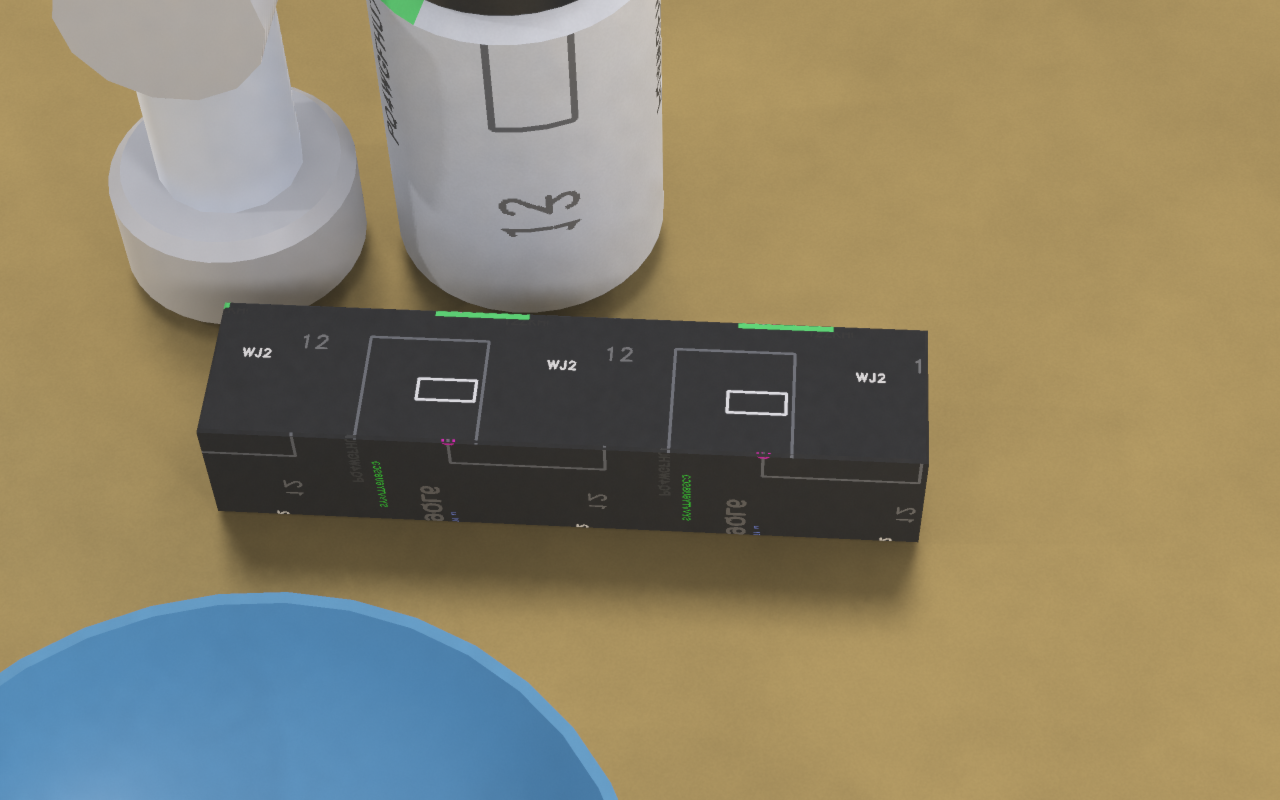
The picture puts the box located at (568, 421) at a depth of 24 inches.
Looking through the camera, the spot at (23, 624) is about 24 inches away.
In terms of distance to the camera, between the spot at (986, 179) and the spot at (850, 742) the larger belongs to the spot at (986, 179).
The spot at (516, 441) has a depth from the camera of 24 inches.
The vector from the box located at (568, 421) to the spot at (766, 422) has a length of 2 inches.
